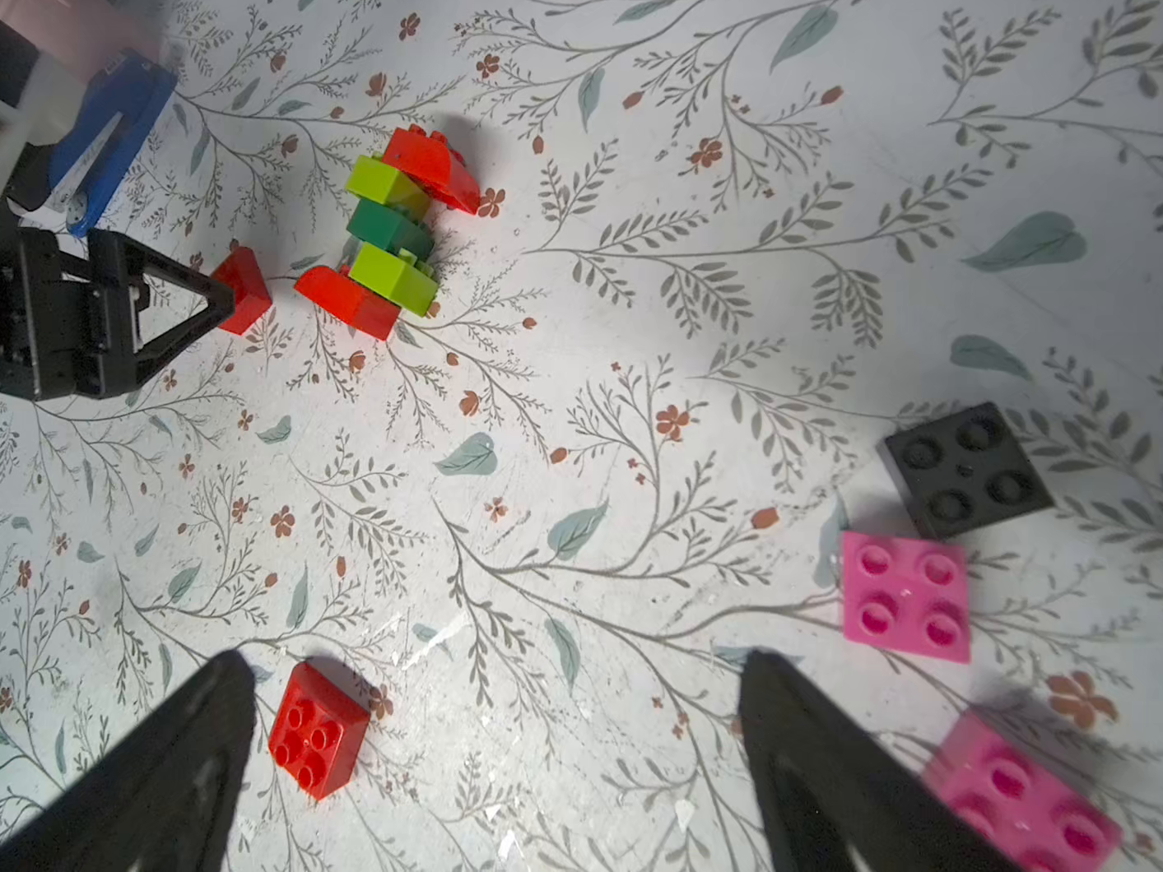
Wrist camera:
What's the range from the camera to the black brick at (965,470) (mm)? 172mm
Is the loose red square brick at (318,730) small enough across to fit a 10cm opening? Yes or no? Yes
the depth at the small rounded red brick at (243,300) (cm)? 34.2cm
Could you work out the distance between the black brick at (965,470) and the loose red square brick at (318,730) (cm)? 26.7cm
